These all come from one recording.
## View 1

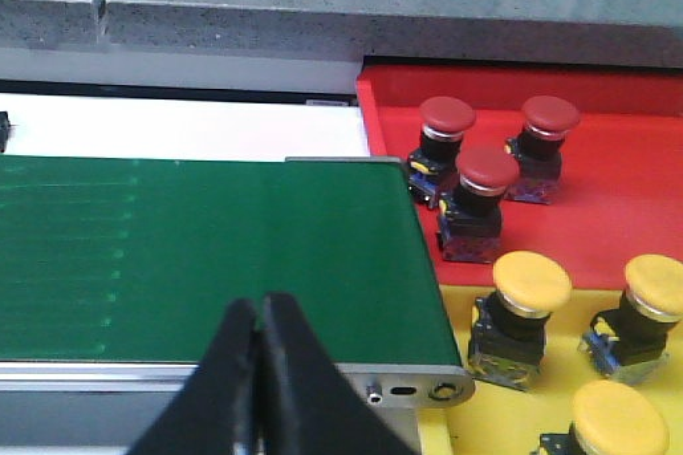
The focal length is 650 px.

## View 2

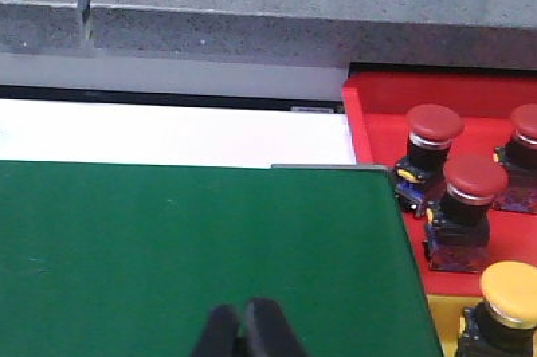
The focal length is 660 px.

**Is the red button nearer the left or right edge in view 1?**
Right

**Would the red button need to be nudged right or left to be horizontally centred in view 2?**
Left

